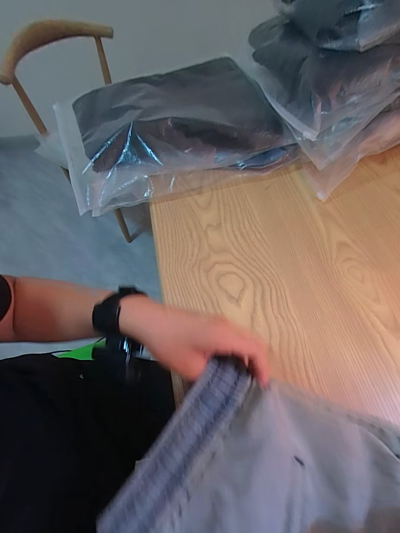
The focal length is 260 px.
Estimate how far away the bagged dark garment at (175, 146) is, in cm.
45.3
